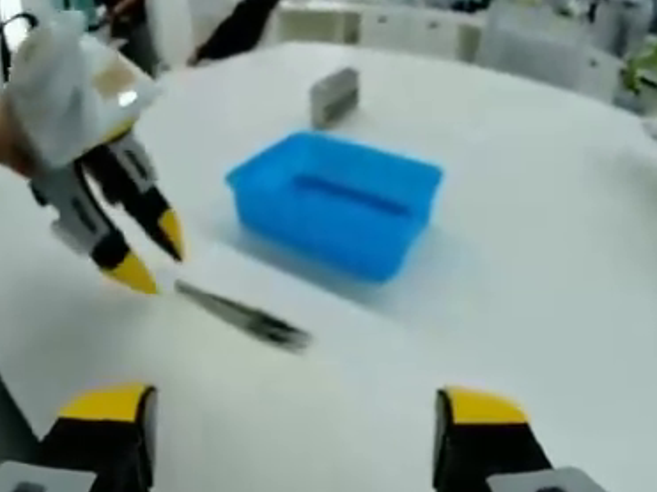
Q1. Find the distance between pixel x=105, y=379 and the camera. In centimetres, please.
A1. approximately 21.9 centimetres

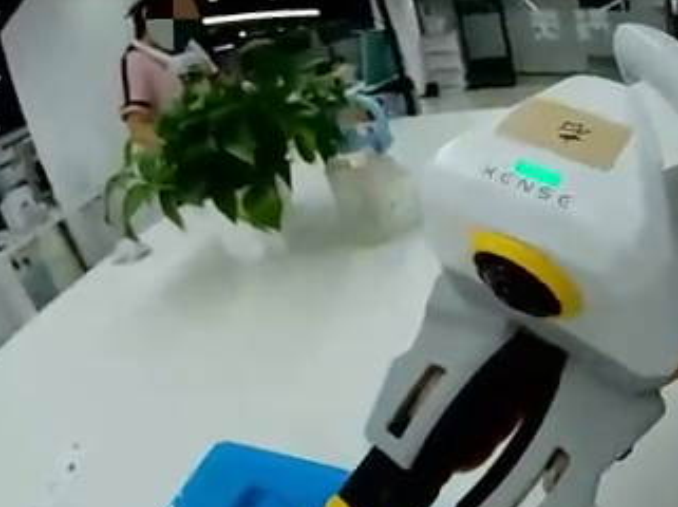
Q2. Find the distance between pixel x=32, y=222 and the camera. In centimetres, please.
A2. approximately 272.5 centimetres

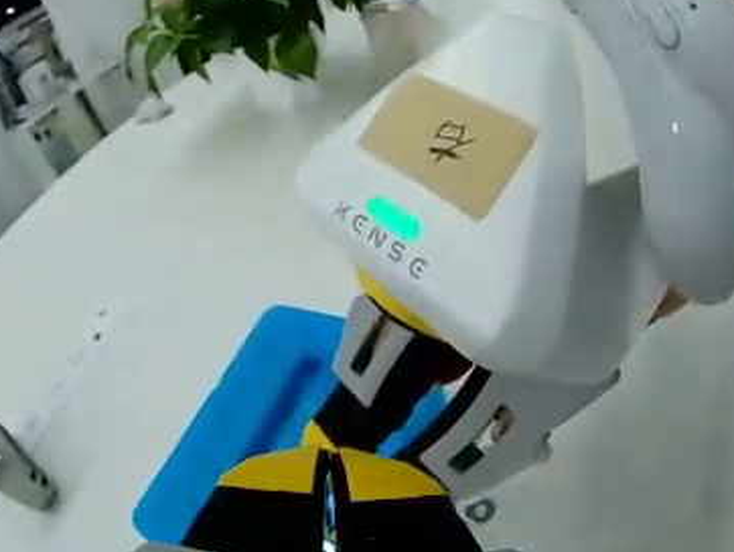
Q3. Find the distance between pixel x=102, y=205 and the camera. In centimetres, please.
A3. approximately 58.6 centimetres

